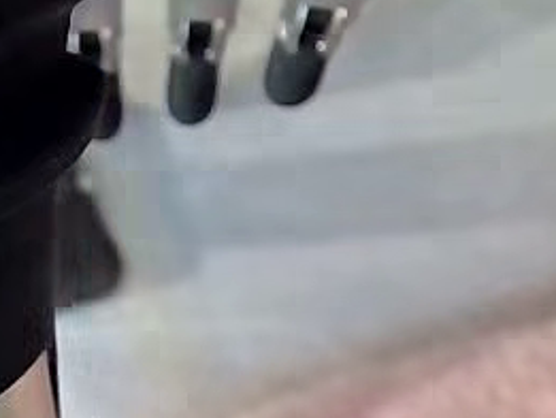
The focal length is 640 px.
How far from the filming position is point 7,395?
0.08m

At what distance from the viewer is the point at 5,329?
0.240 feet

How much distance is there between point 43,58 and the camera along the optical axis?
0.203ft

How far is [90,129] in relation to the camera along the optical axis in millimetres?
69

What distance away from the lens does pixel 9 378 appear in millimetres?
79
